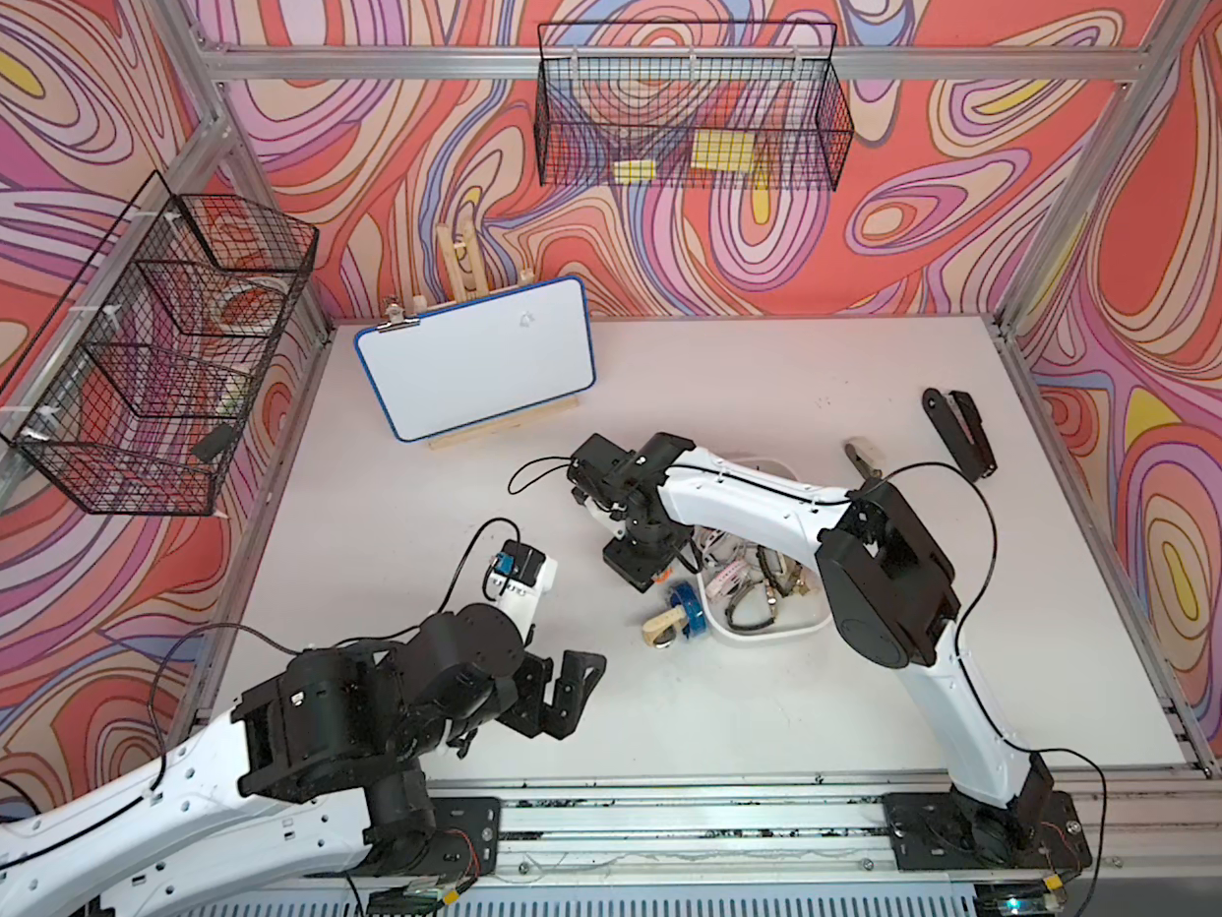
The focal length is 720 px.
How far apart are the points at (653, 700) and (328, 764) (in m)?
0.471
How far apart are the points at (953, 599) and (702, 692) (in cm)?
36.6
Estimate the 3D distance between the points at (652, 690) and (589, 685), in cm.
23.8
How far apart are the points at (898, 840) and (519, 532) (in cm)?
53.8
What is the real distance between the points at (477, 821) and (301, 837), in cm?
21.0
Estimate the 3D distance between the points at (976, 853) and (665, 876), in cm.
31.4
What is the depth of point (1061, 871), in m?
0.725
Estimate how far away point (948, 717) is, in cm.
60.4
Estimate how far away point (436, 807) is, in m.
0.766
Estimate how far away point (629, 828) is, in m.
0.761
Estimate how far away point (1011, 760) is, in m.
0.635
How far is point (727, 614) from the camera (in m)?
0.891
